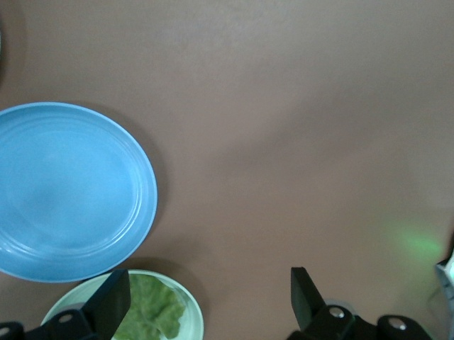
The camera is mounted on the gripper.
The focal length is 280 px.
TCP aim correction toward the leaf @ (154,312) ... Left: 8.0 cm, down: 13.6 cm.
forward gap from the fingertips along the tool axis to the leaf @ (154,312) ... 16.3 cm.
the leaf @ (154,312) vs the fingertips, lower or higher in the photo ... Lower.
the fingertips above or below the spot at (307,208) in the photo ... Below.
